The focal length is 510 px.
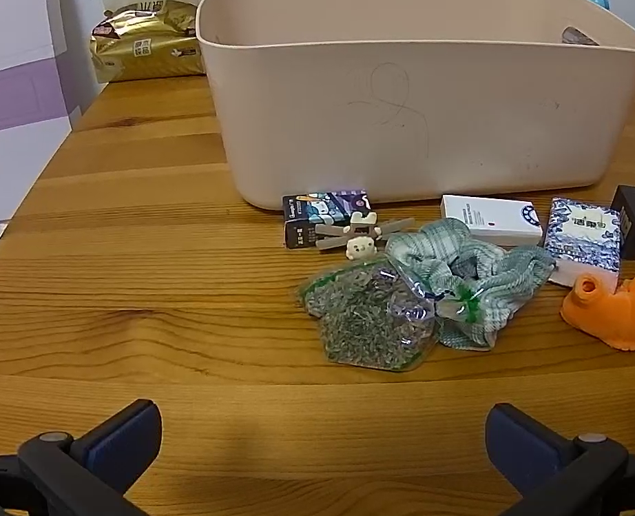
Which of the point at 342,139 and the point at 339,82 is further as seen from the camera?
the point at 342,139

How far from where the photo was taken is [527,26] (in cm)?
40.4

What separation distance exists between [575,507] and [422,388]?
161mm

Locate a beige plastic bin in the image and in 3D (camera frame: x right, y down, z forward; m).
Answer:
(421,110), at (0.055, -0.079, 0.264)

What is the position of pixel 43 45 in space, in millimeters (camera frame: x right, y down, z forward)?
(-371, -292, 585)

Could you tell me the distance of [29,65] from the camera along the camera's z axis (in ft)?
1.96

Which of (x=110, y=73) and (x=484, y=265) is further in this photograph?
(x=110, y=73)

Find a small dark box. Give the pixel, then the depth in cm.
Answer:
(325, 217), 28.5 cm

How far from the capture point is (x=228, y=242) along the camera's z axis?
1.010 ft

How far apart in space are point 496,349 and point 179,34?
1.409 ft

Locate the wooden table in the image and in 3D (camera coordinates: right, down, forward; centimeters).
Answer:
(118, 317), at (-10.9, 3.2, 26.7)

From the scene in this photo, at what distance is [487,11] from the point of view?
40.7cm

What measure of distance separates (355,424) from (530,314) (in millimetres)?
113

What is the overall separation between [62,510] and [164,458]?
14.6 centimetres

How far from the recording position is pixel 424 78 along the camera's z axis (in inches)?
9.81

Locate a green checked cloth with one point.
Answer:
(470,275)

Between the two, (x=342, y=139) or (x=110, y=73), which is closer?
(x=342, y=139)

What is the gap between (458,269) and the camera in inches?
10.36

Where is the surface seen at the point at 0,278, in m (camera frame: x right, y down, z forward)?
(-0.211, 0.011, 0.296)

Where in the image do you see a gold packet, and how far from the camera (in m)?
(146, 45), 0.479 m

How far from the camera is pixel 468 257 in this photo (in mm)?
261

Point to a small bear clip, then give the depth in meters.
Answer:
(359,238), 0.285 meters

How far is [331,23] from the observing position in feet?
1.34
